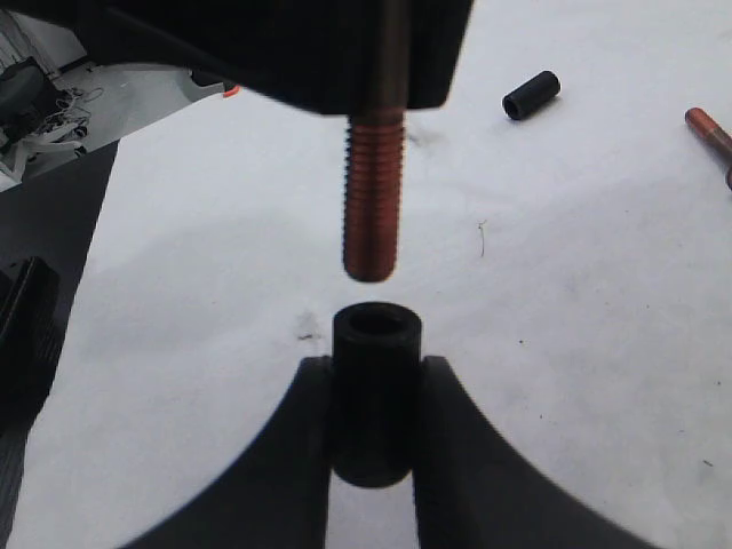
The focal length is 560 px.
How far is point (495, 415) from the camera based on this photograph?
214 millimetres

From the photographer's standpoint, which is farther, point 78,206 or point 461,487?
point 78,206

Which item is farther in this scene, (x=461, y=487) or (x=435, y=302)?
(x=435, y=302)

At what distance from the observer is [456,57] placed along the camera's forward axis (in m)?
0.084

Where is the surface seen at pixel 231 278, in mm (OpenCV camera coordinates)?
(-85, 17, 337)

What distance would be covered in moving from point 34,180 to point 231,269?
1.205 feet

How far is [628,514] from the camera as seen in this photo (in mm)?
175

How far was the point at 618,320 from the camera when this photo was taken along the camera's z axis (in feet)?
0.749

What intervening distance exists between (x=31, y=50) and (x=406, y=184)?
374.8cm

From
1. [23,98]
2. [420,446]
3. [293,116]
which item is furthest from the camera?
[23,98]

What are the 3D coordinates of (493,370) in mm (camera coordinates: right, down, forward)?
(50, 49, 229)

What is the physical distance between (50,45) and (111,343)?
3.780 m

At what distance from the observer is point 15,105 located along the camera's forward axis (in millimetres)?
2687

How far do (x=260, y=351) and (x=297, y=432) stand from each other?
0.202 meters

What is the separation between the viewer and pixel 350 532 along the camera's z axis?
19.8cm

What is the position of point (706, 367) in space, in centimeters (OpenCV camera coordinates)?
(12.0, 4.2, 20.2)

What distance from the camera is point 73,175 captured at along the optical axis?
1.825 ft

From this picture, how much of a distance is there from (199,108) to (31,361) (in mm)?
330

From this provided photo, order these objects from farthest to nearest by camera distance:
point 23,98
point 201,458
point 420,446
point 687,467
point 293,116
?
point 23,98 > point 293,116 > point 201,458 > point 687,467 > point 420,446

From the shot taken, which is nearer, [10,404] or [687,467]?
[687,467]

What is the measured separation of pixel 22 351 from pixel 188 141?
0.246m

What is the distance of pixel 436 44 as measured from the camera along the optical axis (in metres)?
0.080

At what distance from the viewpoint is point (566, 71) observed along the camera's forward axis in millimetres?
393
